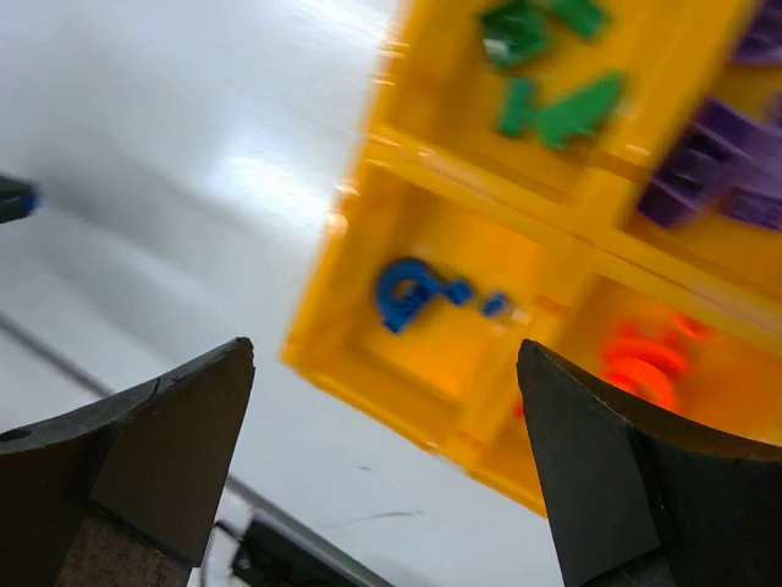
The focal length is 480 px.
Q: Does the small green plastic brick at column 577, row 115 lie within pixel columns width / 2 to width?
A: yes
Q: Which side of the small green plastic brick at column 577, row 115 is its near side to the gripper, right or left, as the camera sees it?
A: left
